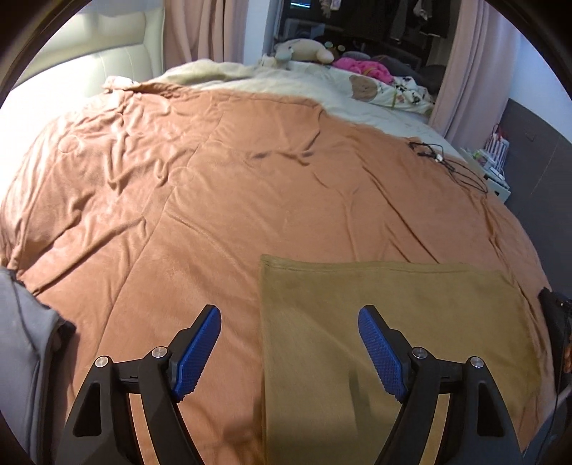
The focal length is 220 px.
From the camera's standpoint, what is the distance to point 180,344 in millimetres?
75

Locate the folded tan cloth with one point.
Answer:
[393, 315]

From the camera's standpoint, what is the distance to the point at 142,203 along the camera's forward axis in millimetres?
311

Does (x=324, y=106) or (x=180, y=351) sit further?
(x=324, y=106)

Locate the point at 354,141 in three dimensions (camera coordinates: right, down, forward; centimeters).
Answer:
(18.7, -29.3, 54.3)

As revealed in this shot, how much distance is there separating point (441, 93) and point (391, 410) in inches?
63.13

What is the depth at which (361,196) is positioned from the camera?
15.62 inches

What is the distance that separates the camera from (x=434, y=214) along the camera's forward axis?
399mm

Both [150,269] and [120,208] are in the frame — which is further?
[120,208]

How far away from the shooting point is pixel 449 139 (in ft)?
3.583

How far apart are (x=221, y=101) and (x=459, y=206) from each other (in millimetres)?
757

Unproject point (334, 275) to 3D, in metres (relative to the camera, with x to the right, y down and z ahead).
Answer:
(0.059, 0.035, 0.270)

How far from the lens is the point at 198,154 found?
395 mm

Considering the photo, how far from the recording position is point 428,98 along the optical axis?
42.01 inches

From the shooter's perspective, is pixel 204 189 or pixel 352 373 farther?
pixel 204 189

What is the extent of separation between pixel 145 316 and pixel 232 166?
29.8cm

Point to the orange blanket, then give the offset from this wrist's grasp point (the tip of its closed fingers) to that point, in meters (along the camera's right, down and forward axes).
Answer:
[250,161], offset (-0.070, -0.199, 0.266)

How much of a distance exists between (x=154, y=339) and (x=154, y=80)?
78.5 cm

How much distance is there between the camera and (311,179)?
40.2 cm
